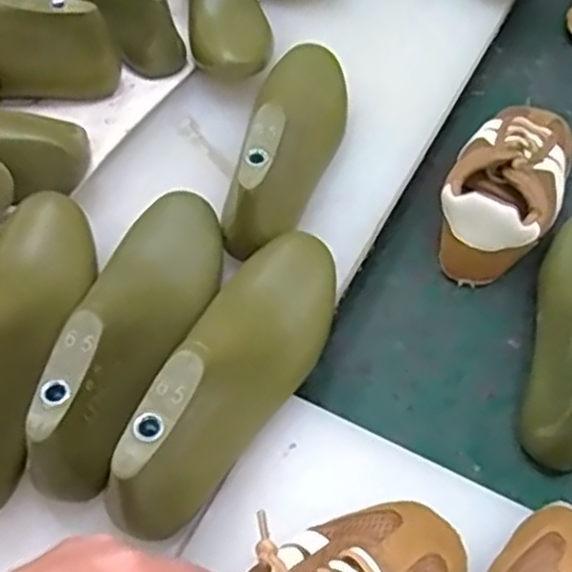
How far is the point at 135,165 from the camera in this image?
634 millimetres

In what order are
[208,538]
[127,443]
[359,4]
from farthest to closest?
[359,4]
[208,538]
[127,443]

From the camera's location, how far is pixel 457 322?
60.9 cm

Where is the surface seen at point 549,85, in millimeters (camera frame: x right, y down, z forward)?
(280, -213, 800)

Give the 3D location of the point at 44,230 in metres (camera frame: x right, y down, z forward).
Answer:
(-0.177, -0.041, 0.543)

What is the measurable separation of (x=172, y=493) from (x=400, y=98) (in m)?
0.441

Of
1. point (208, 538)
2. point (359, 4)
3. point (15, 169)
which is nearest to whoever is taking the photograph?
point (208, 538)

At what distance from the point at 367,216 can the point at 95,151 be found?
0.240 metres

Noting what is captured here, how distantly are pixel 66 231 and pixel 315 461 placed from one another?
0.244 m

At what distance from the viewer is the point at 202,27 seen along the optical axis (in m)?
0.673

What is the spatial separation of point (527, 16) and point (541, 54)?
74mm

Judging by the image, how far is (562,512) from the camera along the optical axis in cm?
44.4

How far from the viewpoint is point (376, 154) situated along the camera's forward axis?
2.112ft

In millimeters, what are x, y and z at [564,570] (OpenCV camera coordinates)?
(152, 155, 405)

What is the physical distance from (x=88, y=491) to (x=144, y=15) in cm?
42.4

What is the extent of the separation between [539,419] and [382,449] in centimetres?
12.0

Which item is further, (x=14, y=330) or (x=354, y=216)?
(x=354, y=216)

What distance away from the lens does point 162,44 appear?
26.67 inches

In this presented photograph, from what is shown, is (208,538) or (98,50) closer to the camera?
(208,538)

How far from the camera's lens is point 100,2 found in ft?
2.176

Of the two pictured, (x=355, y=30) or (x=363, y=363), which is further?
(x=355, y=30)

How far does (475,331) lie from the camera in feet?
1.983

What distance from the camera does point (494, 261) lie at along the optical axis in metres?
0.614
